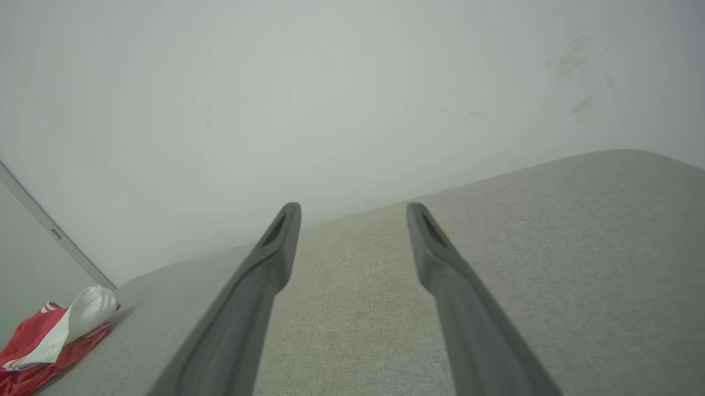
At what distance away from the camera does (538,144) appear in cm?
55.1

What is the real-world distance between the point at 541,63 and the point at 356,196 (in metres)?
0.452

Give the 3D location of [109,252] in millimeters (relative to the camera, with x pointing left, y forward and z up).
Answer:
(783, 843, -188)

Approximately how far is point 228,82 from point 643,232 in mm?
685

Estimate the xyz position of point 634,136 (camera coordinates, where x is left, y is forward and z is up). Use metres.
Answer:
(-0.579, 0.521, 0.119)

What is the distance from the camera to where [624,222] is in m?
0.260

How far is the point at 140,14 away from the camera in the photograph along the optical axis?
20.69 inches

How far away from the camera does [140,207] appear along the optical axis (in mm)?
743

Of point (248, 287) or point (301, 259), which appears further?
point (301, 259)

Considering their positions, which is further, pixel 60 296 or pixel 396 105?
pixel 60 296

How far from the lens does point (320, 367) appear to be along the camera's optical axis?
24.1 centimetres

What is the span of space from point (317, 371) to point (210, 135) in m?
0.571

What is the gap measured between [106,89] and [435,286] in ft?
2.754

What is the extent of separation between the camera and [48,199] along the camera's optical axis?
77.4 cm

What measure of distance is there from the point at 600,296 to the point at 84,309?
0.666 meters

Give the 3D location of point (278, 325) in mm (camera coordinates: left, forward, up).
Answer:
(82, 301, -148)

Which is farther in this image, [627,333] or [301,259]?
[301,259]

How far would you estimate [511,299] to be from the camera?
9.13 inches

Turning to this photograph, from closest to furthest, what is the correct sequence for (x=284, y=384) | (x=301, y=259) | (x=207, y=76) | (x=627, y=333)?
(x=627, y=333) → (x=284, y=384) → (x=301, y=259) → (x=207, y=76)

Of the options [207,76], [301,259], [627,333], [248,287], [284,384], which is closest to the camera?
[248,287]

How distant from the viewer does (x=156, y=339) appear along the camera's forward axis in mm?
360

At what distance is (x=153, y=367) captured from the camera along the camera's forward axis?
1.027ft

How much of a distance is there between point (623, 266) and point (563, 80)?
425 millimetres
